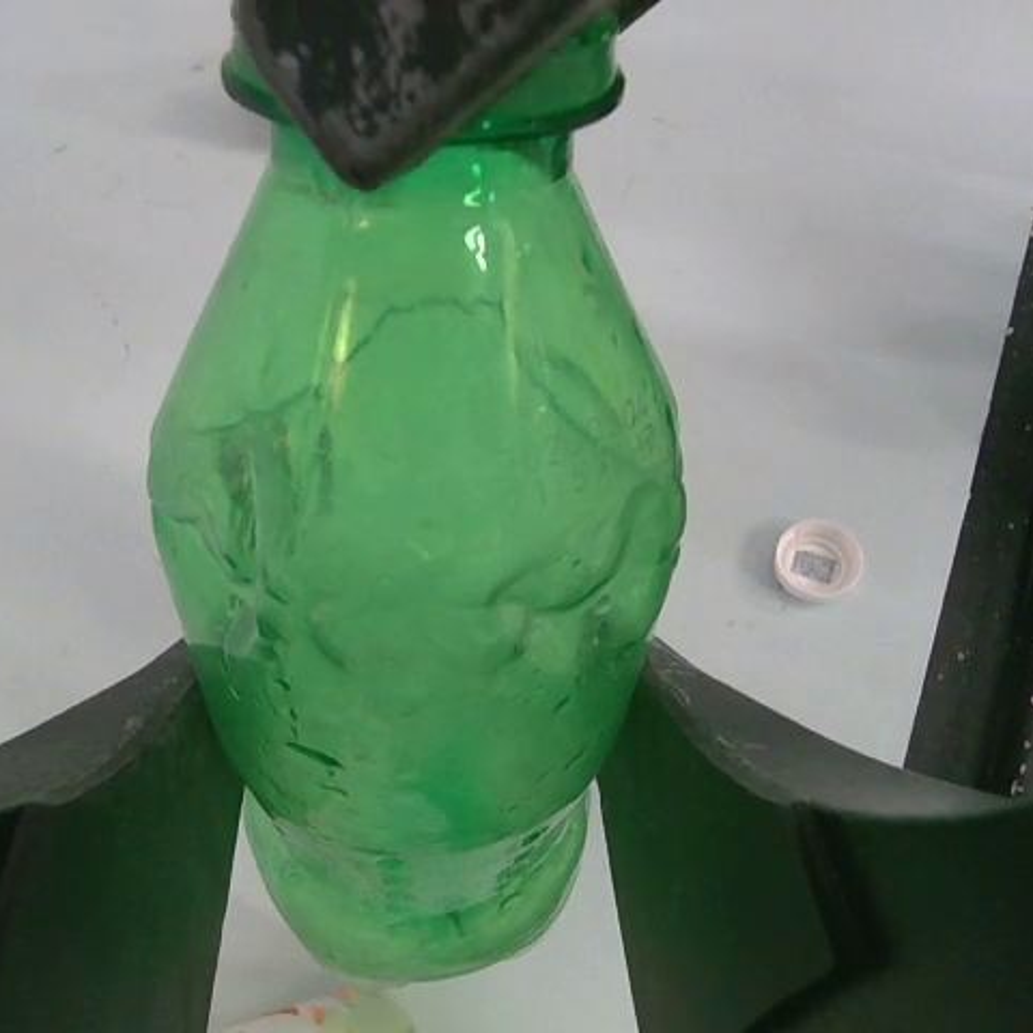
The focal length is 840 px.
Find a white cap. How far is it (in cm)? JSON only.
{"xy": [818, 560], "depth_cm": 32.4}
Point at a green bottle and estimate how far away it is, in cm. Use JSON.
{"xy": [420, 506], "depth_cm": 7.9}
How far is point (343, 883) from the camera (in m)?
0.119
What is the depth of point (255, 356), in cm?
8.1
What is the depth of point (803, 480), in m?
0.339
